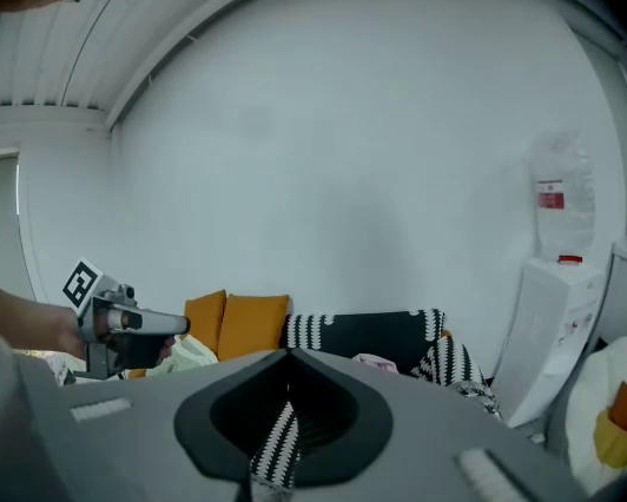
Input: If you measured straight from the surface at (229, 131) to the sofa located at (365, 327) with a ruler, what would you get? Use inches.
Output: 54.4
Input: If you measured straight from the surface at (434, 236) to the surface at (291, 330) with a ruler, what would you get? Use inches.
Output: 34.8
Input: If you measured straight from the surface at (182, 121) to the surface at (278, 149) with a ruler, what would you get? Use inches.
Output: 38.4
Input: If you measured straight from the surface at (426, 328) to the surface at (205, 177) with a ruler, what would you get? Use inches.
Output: 62.2
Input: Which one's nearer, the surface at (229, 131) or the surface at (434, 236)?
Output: surface at (434, 236)
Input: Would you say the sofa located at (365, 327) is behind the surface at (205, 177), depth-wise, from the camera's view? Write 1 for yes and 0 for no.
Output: 0
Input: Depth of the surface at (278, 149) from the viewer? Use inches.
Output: 34.1
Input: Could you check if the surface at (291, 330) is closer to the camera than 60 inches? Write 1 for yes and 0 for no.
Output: 1
